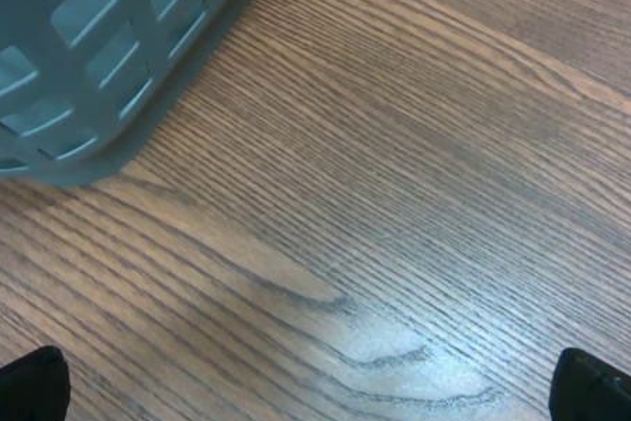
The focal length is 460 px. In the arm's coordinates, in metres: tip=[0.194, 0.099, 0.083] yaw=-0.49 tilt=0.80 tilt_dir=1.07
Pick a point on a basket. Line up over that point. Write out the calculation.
Basket: pixel (109, 20)
Spot straight below the gripper: (295, 374)
Gap right in the image ≈ -0.055 m
Gap up in the image ≈ 0.095 m
Image right, in the arm's axes = (cos(yaw), sin(yaw)) = (cos(-0.49), sin(-0.49)) = (0.882, -0.471)
Image up, in the arm's axes = (-sin(yaw), cos(yaw)) = (0.471, 0.882)
Move = gap right × image right + gap up × image up = -0.055 × (0.882, -0.471) + 0.095 × (0.471, 0.882) = (-0.004, 0.110) m
Goal = tip + move = (0.194, 0.099) + (-0.004, 0.110) = (0.190, 0.209) m
Length of the move = √((-0.004)² + 0.110²) = 0.110 m
Lined up already (within 0.02 m)? 0.110 ≥ 0.02, so no
